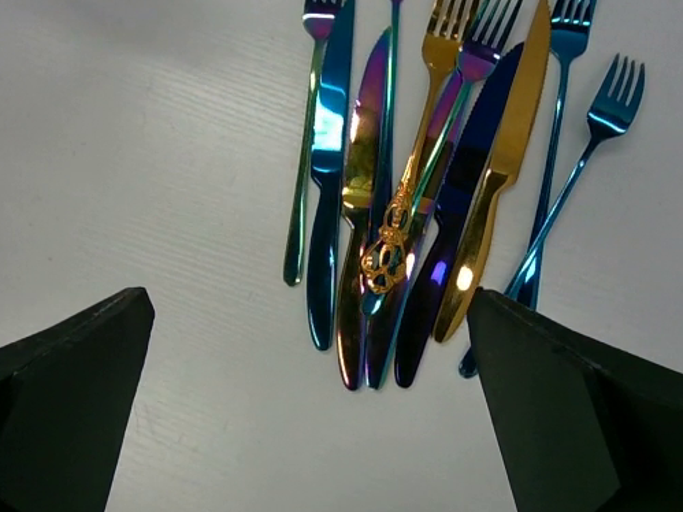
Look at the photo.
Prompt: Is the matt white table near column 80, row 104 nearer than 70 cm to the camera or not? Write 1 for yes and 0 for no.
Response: 1

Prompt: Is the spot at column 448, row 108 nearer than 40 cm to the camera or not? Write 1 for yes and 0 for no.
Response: 1

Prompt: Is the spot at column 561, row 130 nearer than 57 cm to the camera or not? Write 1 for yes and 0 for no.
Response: 1

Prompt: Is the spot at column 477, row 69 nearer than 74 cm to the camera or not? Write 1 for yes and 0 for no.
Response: 1

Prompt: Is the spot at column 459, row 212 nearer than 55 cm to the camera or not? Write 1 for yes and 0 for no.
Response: 1

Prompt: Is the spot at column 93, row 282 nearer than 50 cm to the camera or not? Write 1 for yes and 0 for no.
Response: 1

